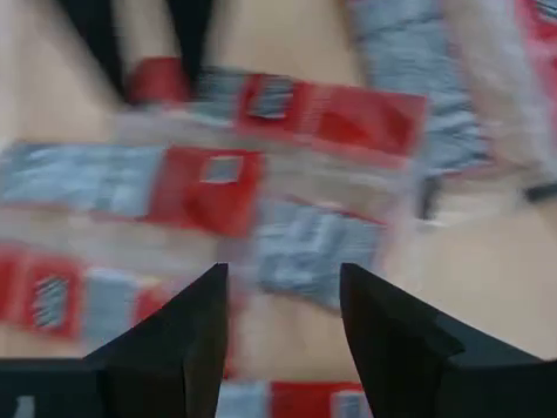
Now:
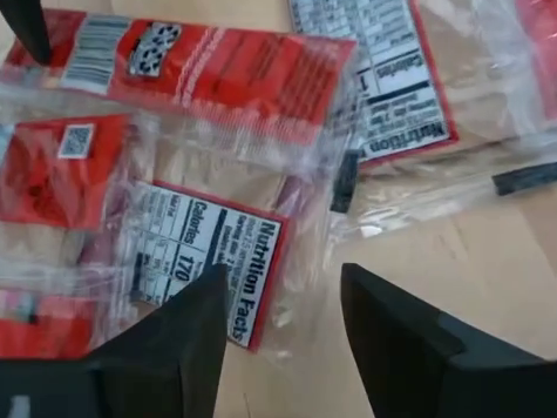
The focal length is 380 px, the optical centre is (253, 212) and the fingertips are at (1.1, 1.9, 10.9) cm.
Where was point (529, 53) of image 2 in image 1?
[546, 106]
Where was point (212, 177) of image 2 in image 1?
[328, 195]
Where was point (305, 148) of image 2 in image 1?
[395, 174]
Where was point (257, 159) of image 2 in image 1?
[361, 180]
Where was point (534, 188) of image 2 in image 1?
[549, 199]
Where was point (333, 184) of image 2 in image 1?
[416, 199]
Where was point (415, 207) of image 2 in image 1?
[466, 211]
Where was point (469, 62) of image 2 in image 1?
[504, 111]
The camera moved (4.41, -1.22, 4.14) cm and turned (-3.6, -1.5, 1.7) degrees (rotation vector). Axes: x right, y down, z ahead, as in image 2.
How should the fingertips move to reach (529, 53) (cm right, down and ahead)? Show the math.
Match in image 1: (546, 106)
Lens distortion: small
With the camera's turn undone = (546, 106) rotated by (3.6, 1.5, -1.7) degrees = (565, 68)
Disparity in x = 565 - 529 = 36 px
Pixels from centre = 565 - 253 = 312 px
Depth = (focal length * move right - pixels from centre * move ahead) / disparity = (380 * 4.41 - 312 * 4.14) / 36 = (1675.8 - 1291.68) / 36 = 384.12 / 36 = 10.7 cm
Right of the camera ~ 7.9 cm
Down from the camera ~ -4.6 cm
Offset = (right, down, depth) - fingertips = (7.9, -4.6, 10.7) - (1.1, 1.9, 10.9) = (6.8, -6.5, -0.2) cm
Between the fingers? no
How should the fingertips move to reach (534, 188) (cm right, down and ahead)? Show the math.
Match in image 1: (549, 199)
Lens distortion: small, but the point shifts too little to triangulate reliably
Estimated depth ~ 10.9 cm
Right of the camera = (x - centre x) * depth / focal length = (534 - 253) * 10.9 / 380 = 8.1 cm
Down from the camera = (y - centre y) * depth / focal length = (188 - 212) * 10.9 / 380 = -0.7 cm
Offset = (right, down, depth) - fingertips = (8.1, -0.7, 10.9) - (1.1, 1.9, 10.9) = (7.0, -2.6, 0.0) cm
Between the fingers? no
